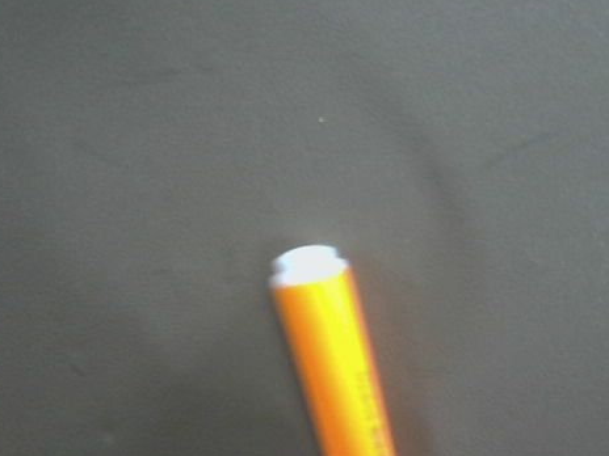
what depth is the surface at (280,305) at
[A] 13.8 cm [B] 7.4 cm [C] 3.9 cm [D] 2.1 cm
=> A
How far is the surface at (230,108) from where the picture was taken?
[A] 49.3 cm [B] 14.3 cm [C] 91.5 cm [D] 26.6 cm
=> B
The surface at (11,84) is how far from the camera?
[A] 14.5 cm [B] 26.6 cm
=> A
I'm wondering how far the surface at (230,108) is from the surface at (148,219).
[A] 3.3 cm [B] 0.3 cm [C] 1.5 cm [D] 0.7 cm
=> A
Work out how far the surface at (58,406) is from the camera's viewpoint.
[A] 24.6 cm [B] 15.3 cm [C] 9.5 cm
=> B
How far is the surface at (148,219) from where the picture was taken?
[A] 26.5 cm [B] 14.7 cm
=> B
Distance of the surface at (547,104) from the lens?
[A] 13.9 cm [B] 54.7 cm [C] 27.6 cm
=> A
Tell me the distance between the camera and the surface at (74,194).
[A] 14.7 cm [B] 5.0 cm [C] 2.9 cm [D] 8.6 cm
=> A
